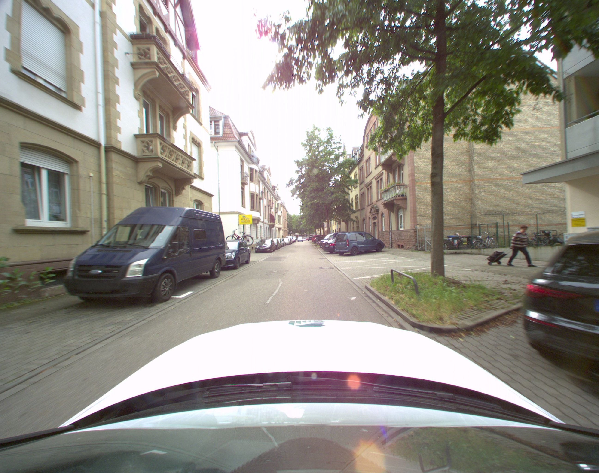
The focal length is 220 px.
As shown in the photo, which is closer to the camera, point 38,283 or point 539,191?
point 38,283

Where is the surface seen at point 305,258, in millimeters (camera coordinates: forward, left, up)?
(17072, -162, -1775)

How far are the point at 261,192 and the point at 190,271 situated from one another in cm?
2867

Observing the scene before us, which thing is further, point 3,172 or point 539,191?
point 539,191

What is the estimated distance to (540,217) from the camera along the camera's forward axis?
54.2ft

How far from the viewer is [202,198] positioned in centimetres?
1486

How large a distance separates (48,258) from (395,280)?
9.29 metres

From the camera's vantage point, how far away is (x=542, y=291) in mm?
2312

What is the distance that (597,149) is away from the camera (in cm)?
692

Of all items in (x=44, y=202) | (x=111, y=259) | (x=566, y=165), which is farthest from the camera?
(x=566, y=165)

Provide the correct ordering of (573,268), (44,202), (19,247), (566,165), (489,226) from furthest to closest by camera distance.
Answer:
1. (489,226)
2. (566,165)
3. (44,202)
4. (19,247)
5. (573,268)

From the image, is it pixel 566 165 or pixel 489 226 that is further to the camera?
pixel 489 226

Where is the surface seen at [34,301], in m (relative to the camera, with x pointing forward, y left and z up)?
(5.38, 6.47, -1.57)

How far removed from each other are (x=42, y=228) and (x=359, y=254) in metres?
16.4

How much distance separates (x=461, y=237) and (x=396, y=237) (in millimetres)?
5083

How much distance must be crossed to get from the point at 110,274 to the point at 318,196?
26.6 metres

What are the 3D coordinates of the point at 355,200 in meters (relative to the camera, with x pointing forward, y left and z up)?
(35.84, -8.27, 5.51)

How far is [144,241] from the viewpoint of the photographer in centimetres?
680

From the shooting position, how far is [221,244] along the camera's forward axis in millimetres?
9436

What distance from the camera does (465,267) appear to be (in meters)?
8.84

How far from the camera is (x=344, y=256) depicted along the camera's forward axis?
55.8ft

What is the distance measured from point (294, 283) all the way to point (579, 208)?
1029 centimetres

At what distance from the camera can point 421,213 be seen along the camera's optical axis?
17.0m
